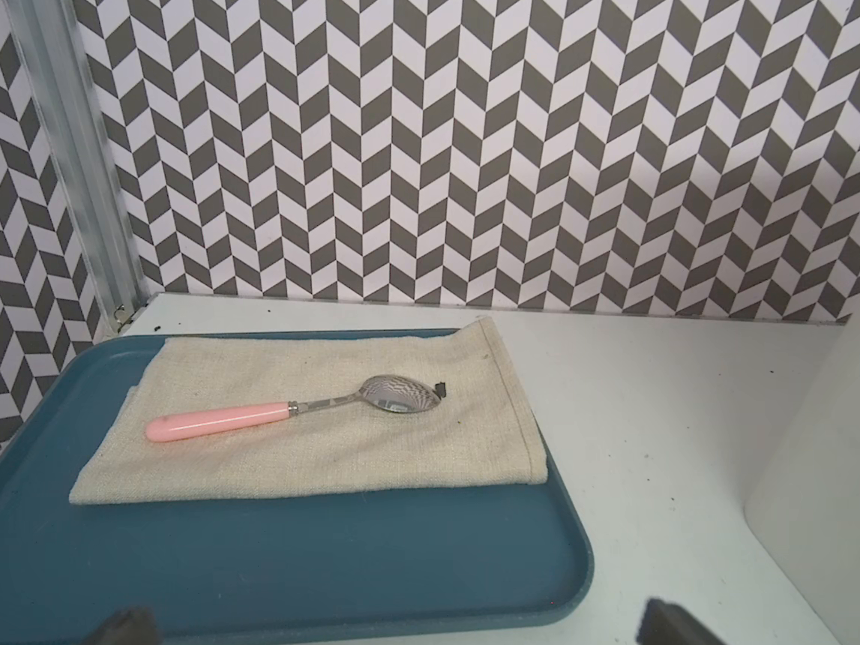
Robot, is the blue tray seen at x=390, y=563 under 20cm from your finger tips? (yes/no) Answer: Yes
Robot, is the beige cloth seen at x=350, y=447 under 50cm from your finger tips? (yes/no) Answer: Yes
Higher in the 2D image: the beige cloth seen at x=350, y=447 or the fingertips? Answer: The beige cloth seen at x=350, y=447
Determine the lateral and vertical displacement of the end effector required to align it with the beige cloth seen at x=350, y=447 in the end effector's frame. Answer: Left: 1.3cm and down: 10.4cm
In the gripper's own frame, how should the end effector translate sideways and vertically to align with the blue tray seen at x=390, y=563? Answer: Right: 0.8cm and down: 12.3cm
